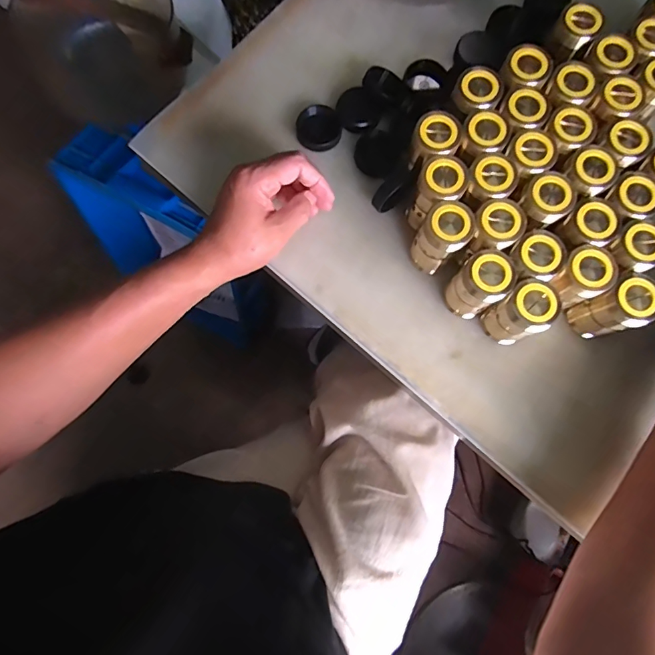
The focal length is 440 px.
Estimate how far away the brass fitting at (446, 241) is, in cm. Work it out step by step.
Edges: (468, 207), (413, 262)
Actual size ≈ 6.9 cm
Apparent size = √((468 - 413)² + (262 - 207)²) = 78 px
Distance = focal length · actual size / apparent size = 440 · 6.9 / 78 = 38.9 cm
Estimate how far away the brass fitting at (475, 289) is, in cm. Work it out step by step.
Edges: (507, 256), (454, 313)
Actual size ≈ 6.8 cm
Apparent size = √((507 - 454)² + (313 - 256)²) = 78 px
Distance = focal length · actual size / apparent size = 440 · 6.8 / 78 = 38.4 cm
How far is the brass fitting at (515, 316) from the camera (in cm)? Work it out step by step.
Edges: (492, 340), (554, 289)
Actual size ≈ 6.9 cm
Apparent size = √((554 - 492)² + (340 - 289)²) = 80 px
Distance = focal length · actual size / apparent size = 440 · 6.9 / 80 = 38.0 cm
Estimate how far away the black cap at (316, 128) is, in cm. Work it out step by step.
Edges: (318, 104), (318, 152)
Actual size ≈ 4.8 cm
Apparent size = 152 - 104 = 48 px
Distance = focal length · actual size / apparent size = 440 · 4.8 / 48 = 44.0 cm
